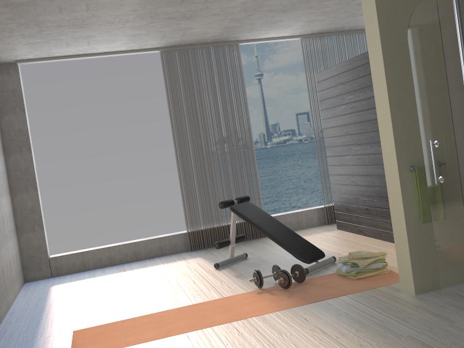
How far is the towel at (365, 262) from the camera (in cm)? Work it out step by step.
Endpoints: (339, 263), (385, 258)
True size ≈ 42.5 cm
Size in pixels = √((385 − 339)² + (263 − 258)²) = 46 px
Focal length ≈ 540 px
Depth = focal length × true size ÷ size in pixels = 540 × 42.5 ÷ 46 = 498.9 cm
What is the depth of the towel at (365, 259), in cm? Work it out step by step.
Endpoints: (338, 259), (384, 259)
True size ≈ 42.2 cm
Size in pixels = 384 − 338 = 46 px
Depth = focal length × true size ÷ size in pixels = 540 × 42.2 ÷ 46 = 495.4 cm
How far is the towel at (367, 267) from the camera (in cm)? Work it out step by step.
Endpoints: (340, 268), (383, 266)
True size ≈ 39.1 cm
Size in pixels = √((383 − 340)² + (268 − 266)²) = 43 px
Depth = focal length × true size ÷ size in pixels = 540 × 39.1 ÷ 43 = 491.0 cm
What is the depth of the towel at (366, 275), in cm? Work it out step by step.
Endpoints: (350, 278), (389, 269)
True size ≈ 36.1 cm
Size in pixels = √((389 − 350)² + (278 − 269)²) = 40 px
Depth = focal length × true size ÷ size in pixels = 540 × 36.1 ÷ 40 = 487.4 cm
